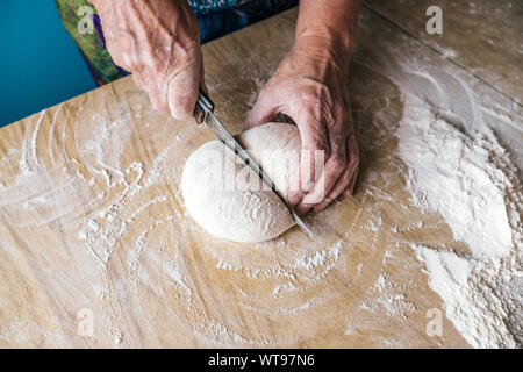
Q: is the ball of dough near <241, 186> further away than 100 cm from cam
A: no
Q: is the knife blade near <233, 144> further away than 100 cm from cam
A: no
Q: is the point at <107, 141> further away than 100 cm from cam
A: no
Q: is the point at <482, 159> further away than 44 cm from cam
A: yes
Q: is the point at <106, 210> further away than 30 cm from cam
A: yes
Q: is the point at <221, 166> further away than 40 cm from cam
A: yes
